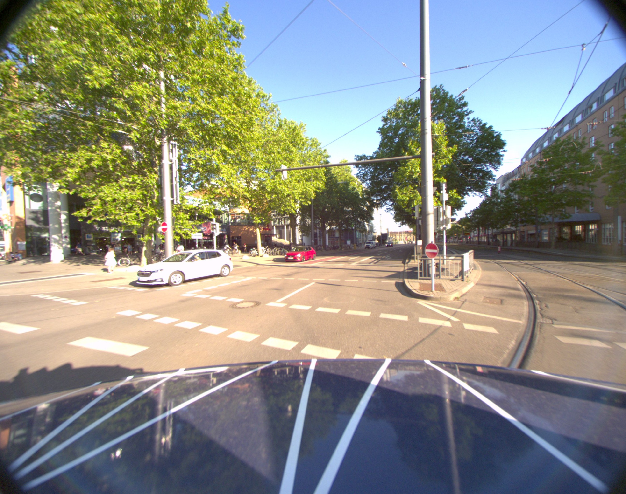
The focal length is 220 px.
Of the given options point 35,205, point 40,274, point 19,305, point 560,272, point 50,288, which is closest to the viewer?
point 19,305

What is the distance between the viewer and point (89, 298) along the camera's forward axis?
25.4 ft

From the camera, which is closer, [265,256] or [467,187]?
[265,256]

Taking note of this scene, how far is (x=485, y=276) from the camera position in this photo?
1094 centimetres

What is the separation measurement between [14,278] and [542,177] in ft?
143

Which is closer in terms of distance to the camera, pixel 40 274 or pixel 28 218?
pixel 40 274

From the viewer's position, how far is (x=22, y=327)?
4.83 m

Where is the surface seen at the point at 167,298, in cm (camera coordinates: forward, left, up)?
(732, 487, -164)

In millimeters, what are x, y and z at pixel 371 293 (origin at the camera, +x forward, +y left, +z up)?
(7425, -1939, -1501)

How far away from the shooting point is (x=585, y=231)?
39.4 metres

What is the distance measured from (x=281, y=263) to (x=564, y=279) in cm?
1719

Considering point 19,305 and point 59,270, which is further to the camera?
point 59,270

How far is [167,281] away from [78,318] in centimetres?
322

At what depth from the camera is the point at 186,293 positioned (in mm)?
7947

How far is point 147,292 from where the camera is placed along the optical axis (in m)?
8.52

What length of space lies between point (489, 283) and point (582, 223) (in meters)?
47.3

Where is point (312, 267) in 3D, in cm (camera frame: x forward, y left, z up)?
(1641, 10, -132)

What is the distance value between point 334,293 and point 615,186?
67.0 feet

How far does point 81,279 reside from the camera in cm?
1195

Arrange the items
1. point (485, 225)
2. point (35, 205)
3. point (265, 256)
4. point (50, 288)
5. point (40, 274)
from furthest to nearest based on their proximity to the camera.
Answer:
point (485, 225) > point (35, 205) > point (265, 256) > point (40, 274) > point (50, 288)

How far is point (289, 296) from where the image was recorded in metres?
6.96

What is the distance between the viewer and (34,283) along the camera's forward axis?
36.0 ft

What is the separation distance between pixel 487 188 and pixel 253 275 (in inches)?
1402
